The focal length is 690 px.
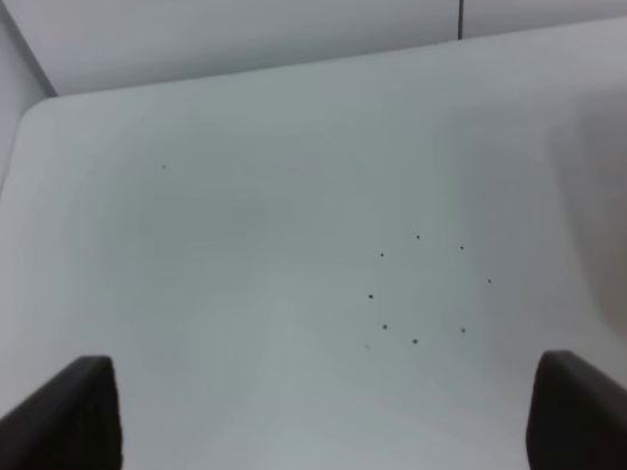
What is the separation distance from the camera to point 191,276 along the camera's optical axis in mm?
540

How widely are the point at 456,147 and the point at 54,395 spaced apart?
0.50 metres

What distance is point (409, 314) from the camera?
1.611ft

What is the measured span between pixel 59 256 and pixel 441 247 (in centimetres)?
30.9

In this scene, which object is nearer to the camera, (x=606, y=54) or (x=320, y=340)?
(x=320, y=340)

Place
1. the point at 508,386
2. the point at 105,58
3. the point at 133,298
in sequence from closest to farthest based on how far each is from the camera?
1. the point at 508,386
2. the point at 133,298
3. the point at 105,58

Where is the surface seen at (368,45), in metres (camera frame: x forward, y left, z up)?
(0.658, -0.051, 0.178)

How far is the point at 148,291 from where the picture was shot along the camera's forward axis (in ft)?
1.76

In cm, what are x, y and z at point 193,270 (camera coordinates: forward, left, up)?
(54.2, 9.4, -2.8)

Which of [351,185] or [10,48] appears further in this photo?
[10,48]

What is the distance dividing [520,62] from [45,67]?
44.2 centimetres

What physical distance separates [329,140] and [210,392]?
0.24 meters

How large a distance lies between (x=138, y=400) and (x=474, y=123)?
1.120 feet

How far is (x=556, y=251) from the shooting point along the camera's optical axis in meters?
0.50

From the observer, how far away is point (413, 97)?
60.7cm

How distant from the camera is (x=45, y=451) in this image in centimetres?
9.2

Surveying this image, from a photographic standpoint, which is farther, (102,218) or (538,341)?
(102,218)

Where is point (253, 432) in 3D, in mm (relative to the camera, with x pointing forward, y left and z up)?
(461, 40, -130)

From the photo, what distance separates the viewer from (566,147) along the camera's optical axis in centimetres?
54.9

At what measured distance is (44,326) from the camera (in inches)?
21.12

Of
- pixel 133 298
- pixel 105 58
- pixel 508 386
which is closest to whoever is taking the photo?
pixel 508 386

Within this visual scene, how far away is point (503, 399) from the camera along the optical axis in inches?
17.60

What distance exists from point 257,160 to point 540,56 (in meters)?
0.26
